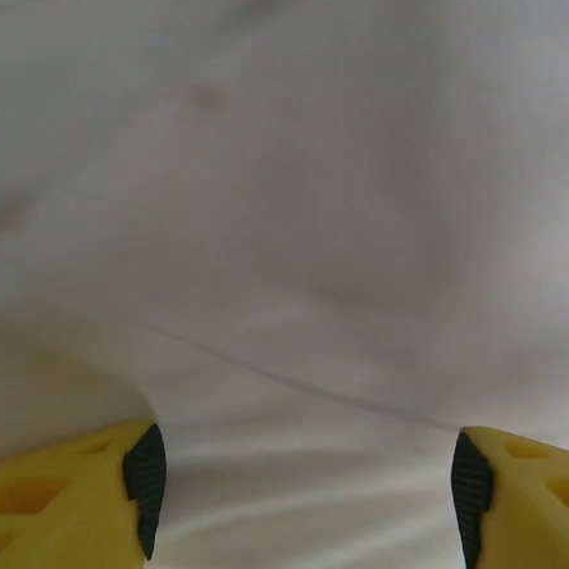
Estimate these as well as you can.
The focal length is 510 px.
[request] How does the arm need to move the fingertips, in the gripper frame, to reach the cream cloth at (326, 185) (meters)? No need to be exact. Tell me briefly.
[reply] Head 0.00 m to the right, 0.04 m up and 0.03 m forward.
